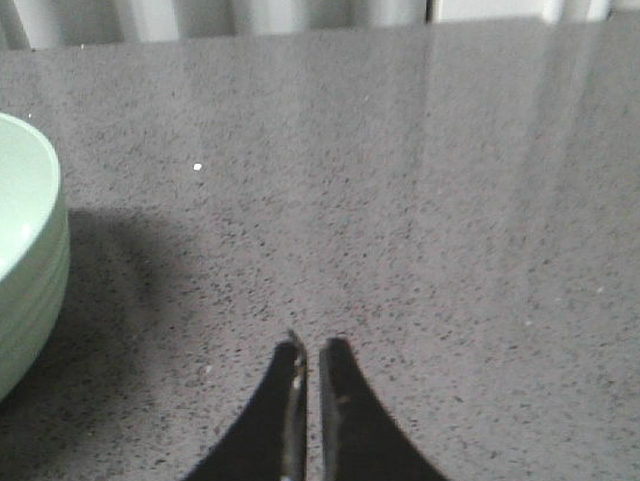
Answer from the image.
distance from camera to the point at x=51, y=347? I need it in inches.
approx. 11.5 inches
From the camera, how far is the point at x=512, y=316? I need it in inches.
approx. 11.8 inches
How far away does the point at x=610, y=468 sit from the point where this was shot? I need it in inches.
approx. 9.4 inches
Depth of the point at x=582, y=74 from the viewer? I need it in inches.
approx. 19.7 inches
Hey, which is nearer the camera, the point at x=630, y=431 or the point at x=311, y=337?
the point at x=630, y=431
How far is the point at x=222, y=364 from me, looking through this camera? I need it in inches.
approx. 11.1 inches
